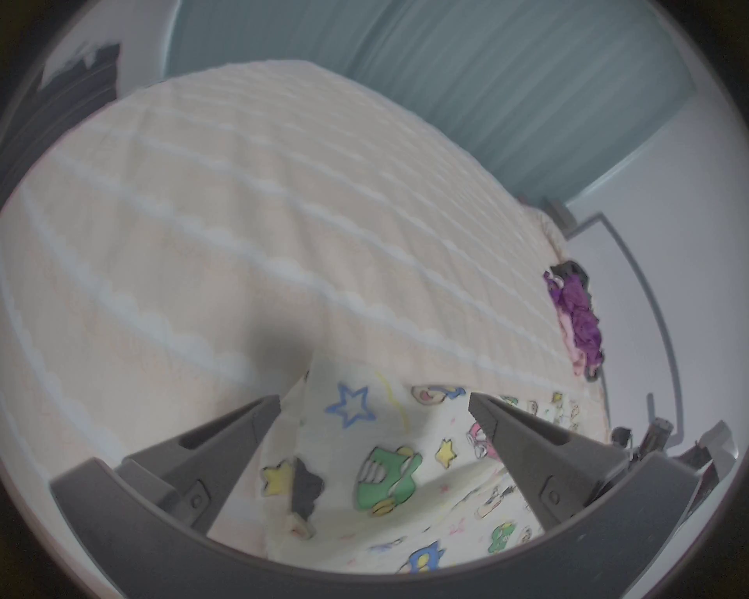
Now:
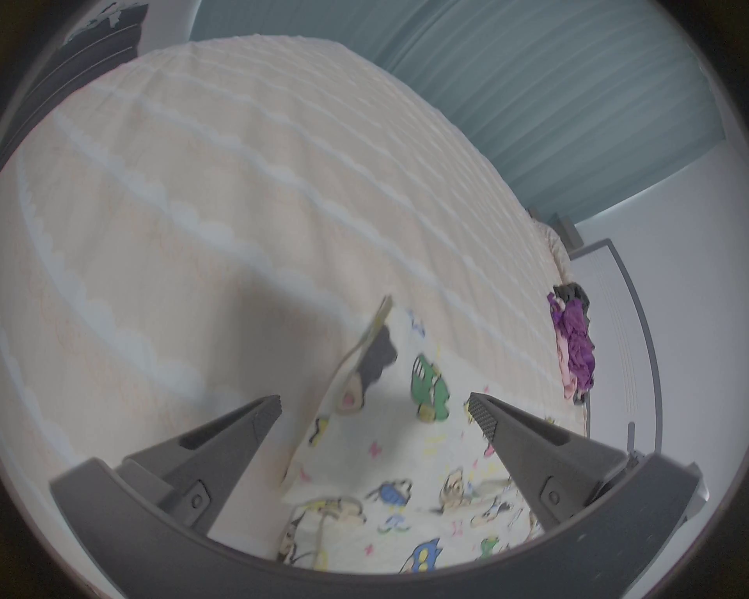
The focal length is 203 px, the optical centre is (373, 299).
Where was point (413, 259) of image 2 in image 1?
[391, 245]
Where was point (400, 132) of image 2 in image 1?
[374, 138]
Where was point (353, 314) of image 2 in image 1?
[337, 291]
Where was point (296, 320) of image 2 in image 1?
[287, 297]
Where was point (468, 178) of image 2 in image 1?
[446, 172]
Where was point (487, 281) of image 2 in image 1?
[471, 262]
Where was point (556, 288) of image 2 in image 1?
[553, 268]
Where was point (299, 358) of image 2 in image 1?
[291, 327]
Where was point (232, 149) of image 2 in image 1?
[225, 170]
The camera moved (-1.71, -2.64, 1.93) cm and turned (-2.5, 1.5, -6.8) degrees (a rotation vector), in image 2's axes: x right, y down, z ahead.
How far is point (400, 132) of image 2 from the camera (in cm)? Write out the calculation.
Same point in image 1: (374, 138)
Lens distortion: too large to triangulate
Depth ≈ 30.2 cm
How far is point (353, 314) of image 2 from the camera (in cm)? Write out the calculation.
Same point in image 1: (337, 291)
Lens distortion: small
Corrected for the turn = (337, 291) rotated by (2.5, -1.5, 6.8) degrees = (333, 278)
Shift in y = 278 − 314 = -36 px
Pixels from centre = 278 − 299 = -21 px
Depth = (focal length × move down − pixels from centre × move ahead) ÷ shift = (203 × (-2.64) − (-21) × 1.93) ÷ (-36) = (-535.92 − (-40.53)) ÷ (-36) = -495.39 ÷ (-36) = 13.8 cm
